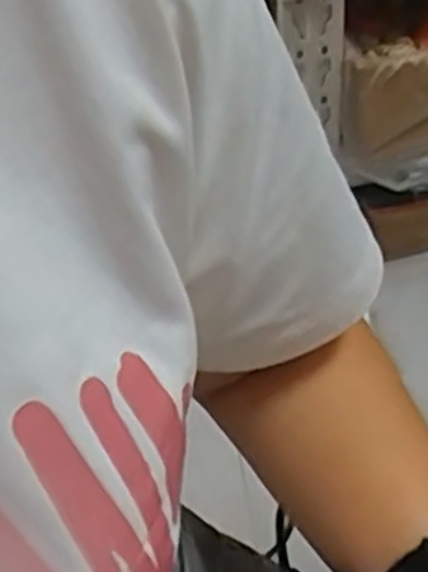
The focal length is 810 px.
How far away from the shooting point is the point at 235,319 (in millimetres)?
285

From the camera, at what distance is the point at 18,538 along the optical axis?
0.641 ft

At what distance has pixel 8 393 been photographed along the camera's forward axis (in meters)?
0.182

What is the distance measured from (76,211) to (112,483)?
0.069 m

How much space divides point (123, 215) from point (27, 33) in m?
0.049

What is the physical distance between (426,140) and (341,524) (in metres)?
0.725

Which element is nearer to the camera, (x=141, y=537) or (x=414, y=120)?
(x=141, y=537)

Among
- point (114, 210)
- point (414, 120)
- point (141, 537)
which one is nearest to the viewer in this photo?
point (114, 210)

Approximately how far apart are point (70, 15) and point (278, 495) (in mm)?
263

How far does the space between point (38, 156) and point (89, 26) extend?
0.107ft

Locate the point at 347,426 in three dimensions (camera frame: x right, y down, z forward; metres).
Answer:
(0.056, 0.058, 0.346)

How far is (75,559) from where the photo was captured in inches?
7.97

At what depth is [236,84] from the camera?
0.226m

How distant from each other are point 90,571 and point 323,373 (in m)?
0.169

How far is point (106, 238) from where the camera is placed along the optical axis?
200mm

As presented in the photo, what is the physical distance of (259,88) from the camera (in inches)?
9.28

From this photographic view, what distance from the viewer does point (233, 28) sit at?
21.9 cm

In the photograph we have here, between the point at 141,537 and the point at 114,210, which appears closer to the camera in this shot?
the point at 114,210

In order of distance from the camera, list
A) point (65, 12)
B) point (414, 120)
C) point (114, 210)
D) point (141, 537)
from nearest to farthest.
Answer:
1. point (65, 12)
2. point (114, 210)
3. point (141, 537)
4. point (414, 120)

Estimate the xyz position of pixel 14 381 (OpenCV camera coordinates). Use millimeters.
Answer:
(-44, 21, 183)

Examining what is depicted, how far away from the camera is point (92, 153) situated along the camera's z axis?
189 millimetres

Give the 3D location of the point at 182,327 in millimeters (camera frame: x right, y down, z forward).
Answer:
(-9, 11, 223)

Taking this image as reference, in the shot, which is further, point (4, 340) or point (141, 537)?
point (141, 537)
